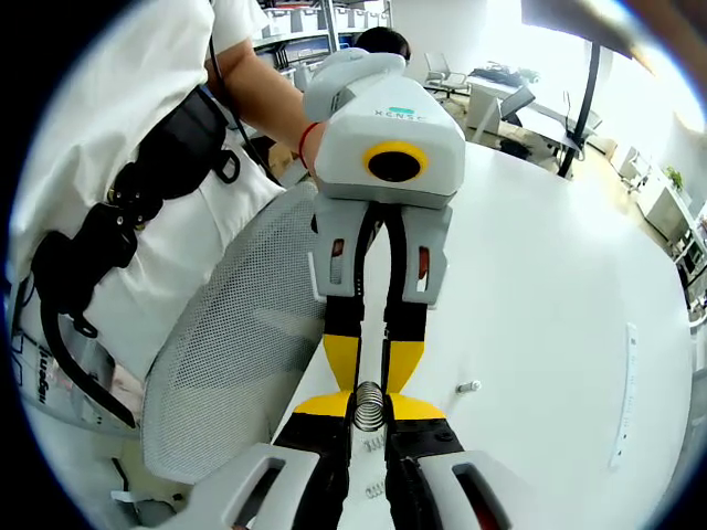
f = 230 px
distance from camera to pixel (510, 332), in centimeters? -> about 28.6 cm
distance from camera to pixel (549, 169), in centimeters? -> about 150.2 cm
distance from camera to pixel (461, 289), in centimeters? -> about 32.9 cm
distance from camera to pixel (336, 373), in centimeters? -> about 12.7 cm
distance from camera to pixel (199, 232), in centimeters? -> about 16.4 cm
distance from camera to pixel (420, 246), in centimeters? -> about 13.2 cm
